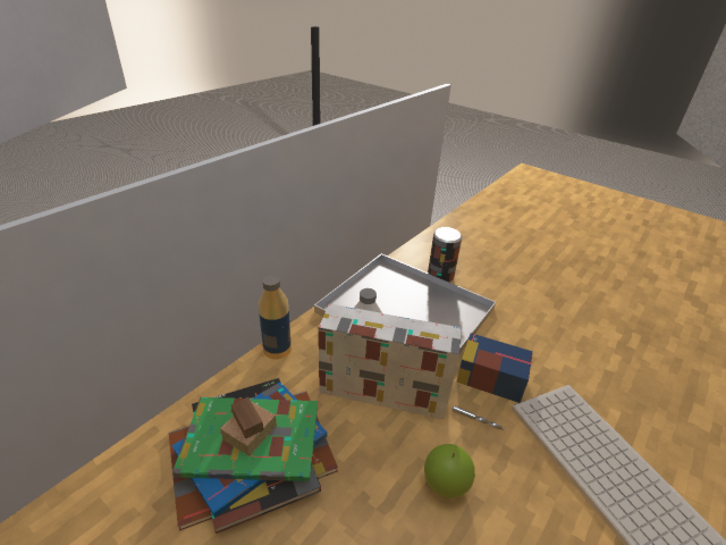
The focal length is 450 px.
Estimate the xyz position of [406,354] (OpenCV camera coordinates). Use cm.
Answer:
(6.8, 12.9, 70.8)

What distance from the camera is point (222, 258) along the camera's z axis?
1220 millimetres

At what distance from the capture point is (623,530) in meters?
0.623

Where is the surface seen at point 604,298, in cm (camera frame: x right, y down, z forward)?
(57.4, 6.1, 107.7)

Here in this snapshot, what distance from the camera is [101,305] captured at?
995 mm

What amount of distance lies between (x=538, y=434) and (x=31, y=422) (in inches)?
40.54

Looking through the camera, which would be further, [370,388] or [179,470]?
[370,388]

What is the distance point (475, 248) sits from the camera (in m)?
1.236

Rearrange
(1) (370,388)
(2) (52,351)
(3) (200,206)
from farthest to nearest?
(3) (200,206) → (2) (52,351) → (1) (370,388)

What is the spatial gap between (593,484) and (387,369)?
0.348 m

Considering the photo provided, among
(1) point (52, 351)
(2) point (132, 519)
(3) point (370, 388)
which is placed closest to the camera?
(2) point (132, 519)

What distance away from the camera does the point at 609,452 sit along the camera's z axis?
721mm

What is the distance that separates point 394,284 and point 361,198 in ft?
2.070

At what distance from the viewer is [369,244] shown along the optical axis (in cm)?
180.5

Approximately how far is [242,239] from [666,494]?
3.479ft

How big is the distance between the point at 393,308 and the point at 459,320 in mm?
148

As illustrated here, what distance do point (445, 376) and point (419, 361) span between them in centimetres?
4.9

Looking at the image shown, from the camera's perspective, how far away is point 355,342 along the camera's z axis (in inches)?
28.27

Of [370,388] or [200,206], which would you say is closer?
[370,388]

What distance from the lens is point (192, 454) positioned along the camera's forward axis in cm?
65.0

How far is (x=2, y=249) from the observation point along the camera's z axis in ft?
2.631

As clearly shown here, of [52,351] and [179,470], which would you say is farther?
[52,351]

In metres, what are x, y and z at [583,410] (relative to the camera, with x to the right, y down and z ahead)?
(0.382, 0.239, 0.784)
